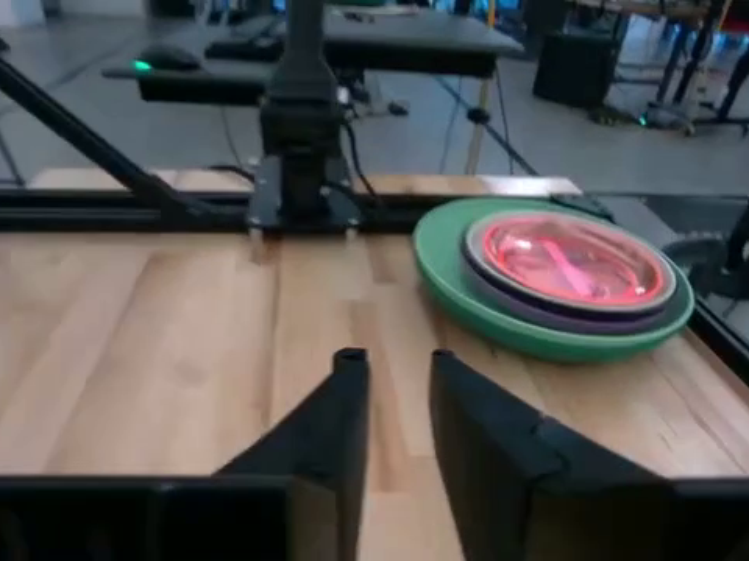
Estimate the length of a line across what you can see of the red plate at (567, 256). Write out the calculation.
Actual size ~ 18.1 cm
Edges: (469, 232), (675, 289)
Size in the image = sqrt((675 - 469)**2 + (289 - 232)**2) = 214 px
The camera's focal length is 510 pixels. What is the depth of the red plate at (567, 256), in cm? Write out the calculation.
Depth = focal length * actual size / size in the image = 510 * 18.1 / 214 = 43.1 cm
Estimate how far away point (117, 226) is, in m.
0.554
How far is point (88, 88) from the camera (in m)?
3.729
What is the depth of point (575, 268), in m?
0.455
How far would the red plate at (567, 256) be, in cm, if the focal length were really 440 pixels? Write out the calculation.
Depth = focal length * actual size / size in the image = 440 * 18.1 / 214 = 37.2 cm
